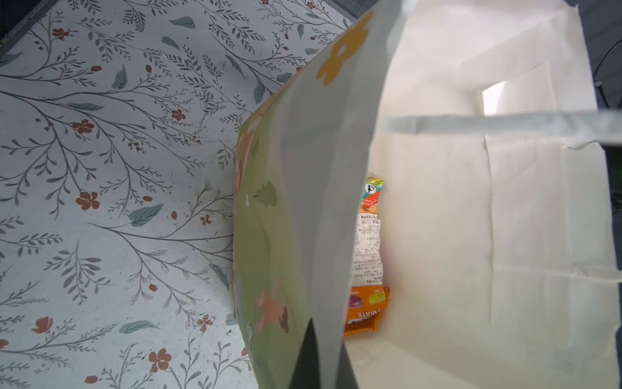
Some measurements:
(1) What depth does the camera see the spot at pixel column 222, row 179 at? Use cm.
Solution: 32.0
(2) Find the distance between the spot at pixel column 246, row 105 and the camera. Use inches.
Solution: 14.1
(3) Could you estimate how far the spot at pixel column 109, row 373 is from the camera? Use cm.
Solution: 23.8
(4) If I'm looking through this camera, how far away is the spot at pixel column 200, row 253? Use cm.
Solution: 29.1
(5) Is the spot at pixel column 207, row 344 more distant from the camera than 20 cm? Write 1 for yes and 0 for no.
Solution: 1
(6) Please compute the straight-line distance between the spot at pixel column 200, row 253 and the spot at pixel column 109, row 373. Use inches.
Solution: 4.7
